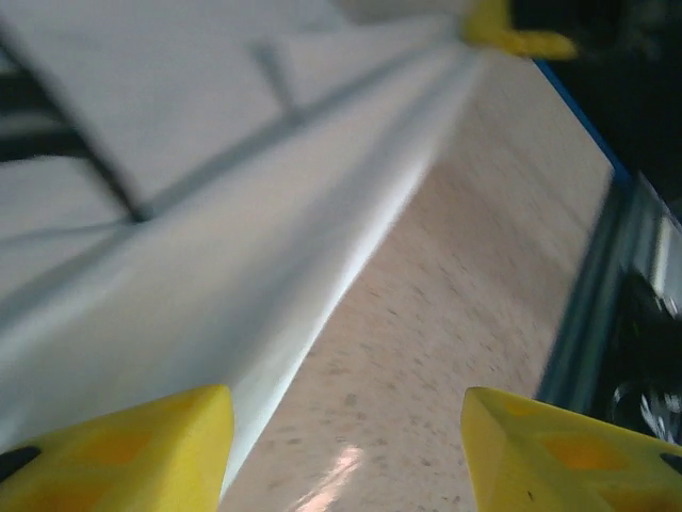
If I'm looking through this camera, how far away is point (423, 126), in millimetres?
Around 308 millimetres.
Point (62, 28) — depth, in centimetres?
About 18.4 centimetres from the camera.
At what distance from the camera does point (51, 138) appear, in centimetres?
Approximately 16.2 centimetres.
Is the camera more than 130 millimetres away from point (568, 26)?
Yes.
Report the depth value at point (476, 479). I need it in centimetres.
The camera is 8.5 centimetres from point (476, 479).
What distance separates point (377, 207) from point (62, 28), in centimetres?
17.5 centimetres
